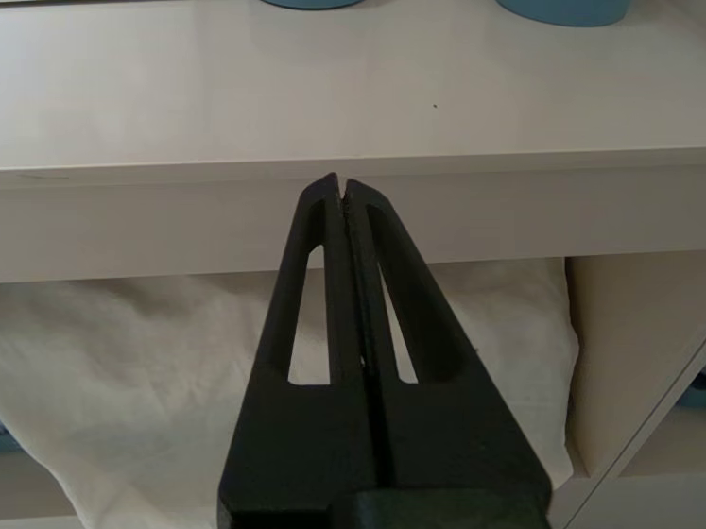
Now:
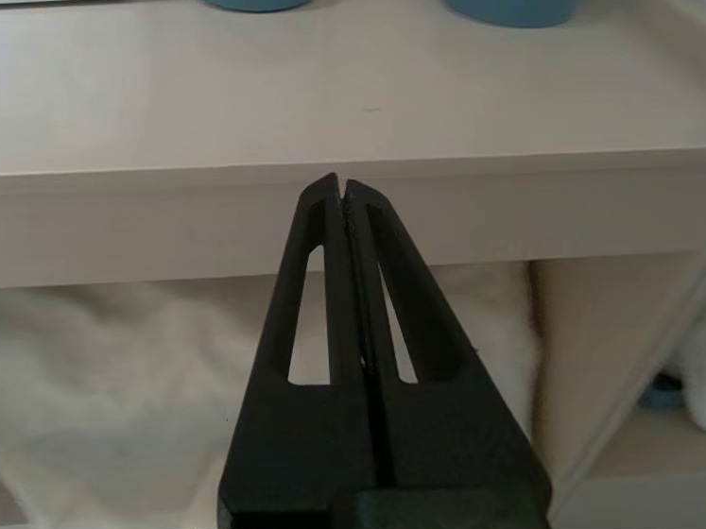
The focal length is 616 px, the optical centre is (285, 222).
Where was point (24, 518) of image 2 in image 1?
[72, 509]
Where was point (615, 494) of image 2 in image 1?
[651, 492]
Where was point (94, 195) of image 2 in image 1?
[171, 187]
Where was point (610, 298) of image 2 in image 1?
[654, 296]
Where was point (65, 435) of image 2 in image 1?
[108, 427]
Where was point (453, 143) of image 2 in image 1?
[522, 139]
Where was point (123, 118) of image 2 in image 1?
[194, 113]
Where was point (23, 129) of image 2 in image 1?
[97, 123]
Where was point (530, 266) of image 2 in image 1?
[567, 263]
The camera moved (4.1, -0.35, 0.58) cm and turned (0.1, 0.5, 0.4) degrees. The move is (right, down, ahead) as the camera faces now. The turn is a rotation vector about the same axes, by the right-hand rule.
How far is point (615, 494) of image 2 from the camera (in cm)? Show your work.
Match in image 1: (651, 492)
Lens distortion: small
Without the rotation = (651, 492) rotated by (-0.1, -0.5, -0.4) degrees = (646, 489)
Parallax in x = 646 - 615 = 31 px
Pixels from centre = 646 - 285 = 361 px
Depth = (focal length * move right - pixels from centre * move ahead) / parallax = (616 * 4.1 - 361 * 0.58) / 31 = (2525.6 - 209.38) / 31 = 2316.22 / 31 = 74.7 cm
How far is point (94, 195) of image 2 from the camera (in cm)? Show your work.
Match in image 1: (171, 187)
Lens distortion: small
Without the rotation = (171, 187) rotated by (-0.1, -0.5, -0.4) degrees = (165, 189)
Parallax in x = 165 - 94 = 71 px
Pixels from centre = 165 - 285 = -120 px
Depth = (focal length * move right - pixels from centre * move ahead) / parallax = (616 * 4.1 - (-120) * 0.58) / 71 = (2525.6 - (-69.6)) / 71 = 2595.2 / 71 = 36.6 cm
